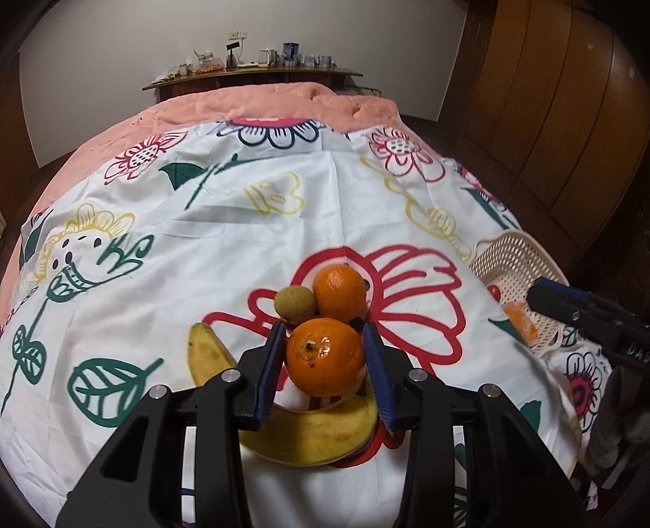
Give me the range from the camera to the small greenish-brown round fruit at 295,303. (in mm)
158 millimeters
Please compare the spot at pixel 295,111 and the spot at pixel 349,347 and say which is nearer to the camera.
the spot at pixel 349,347
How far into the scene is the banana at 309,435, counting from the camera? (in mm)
98 millimeters
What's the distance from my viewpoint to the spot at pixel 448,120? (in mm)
2555 millimeters
